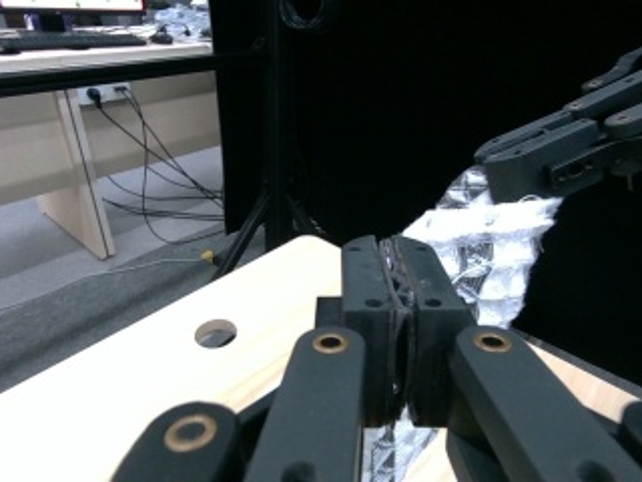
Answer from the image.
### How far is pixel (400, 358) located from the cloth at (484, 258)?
0.081m

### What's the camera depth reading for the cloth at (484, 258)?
0.150m

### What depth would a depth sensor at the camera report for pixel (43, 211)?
1.960m

